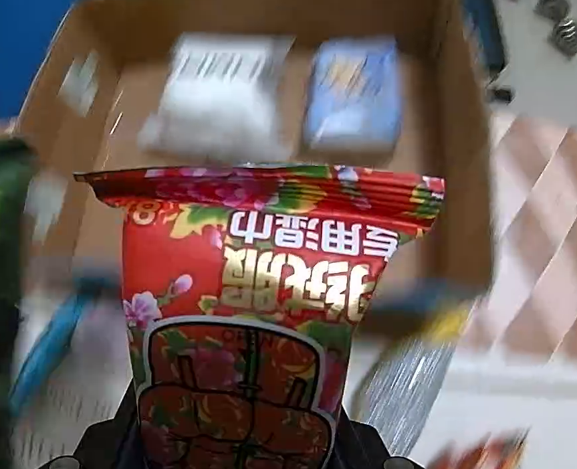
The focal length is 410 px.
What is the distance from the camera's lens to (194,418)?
80 mm

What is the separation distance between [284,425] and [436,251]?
0.26m

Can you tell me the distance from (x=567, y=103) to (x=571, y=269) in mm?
1153

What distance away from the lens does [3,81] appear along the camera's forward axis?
0.75 meters

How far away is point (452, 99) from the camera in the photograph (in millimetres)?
318

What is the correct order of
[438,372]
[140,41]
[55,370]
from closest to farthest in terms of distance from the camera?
1. [438,372]
2. [55,370]
3. [140,41]

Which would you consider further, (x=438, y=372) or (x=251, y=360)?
(x=438, y=372)

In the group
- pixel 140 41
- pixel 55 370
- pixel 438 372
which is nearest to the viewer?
pixel 438 372

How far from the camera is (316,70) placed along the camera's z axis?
1.136 feet

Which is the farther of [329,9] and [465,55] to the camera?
[329,9]

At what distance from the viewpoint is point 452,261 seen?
0.28m

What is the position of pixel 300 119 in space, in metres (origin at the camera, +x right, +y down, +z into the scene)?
(0.012, -0.103, 0.359)

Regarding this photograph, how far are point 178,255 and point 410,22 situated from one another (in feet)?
1.20

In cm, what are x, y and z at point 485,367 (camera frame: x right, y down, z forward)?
(15.7, 9.8, 28.4)

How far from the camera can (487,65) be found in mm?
1068

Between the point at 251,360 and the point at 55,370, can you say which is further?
the point at 55,370

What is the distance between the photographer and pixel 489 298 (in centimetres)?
29.8

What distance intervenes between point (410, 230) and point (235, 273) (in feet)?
0.12

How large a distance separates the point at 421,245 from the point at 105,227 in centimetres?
27.2

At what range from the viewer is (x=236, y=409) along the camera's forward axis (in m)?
0.08

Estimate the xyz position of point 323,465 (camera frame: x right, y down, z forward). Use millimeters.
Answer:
(9, 52, 82)

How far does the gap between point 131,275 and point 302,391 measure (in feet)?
0.14

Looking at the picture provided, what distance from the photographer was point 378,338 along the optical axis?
293 millimetres
